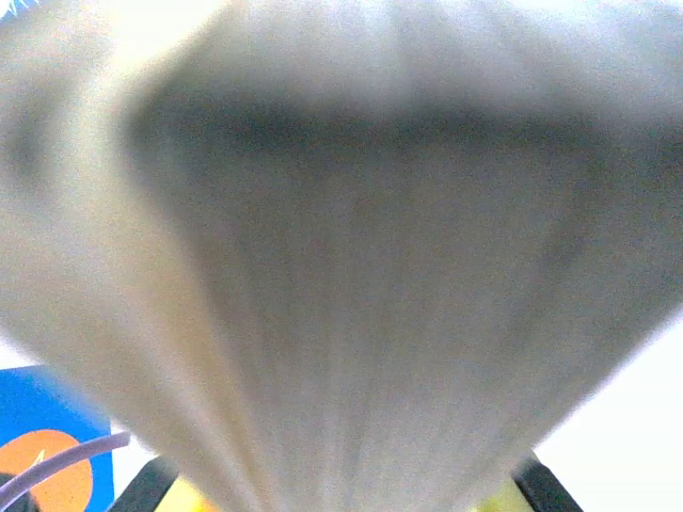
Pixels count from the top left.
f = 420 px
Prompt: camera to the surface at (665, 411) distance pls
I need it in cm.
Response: 21.2 centimeters from the camera.

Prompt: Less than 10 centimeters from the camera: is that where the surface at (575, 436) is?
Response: No

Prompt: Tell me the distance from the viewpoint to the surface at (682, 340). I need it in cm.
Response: Roughly 20.4 centimeters from the viewpoint.

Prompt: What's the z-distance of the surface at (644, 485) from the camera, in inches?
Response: That's 8.6 inches.

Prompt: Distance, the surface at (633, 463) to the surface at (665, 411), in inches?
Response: Around 1.4 inches, point to point.

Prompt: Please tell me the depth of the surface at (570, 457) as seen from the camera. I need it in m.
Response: The surface at (570, 457) sits about 0.247 meters away.

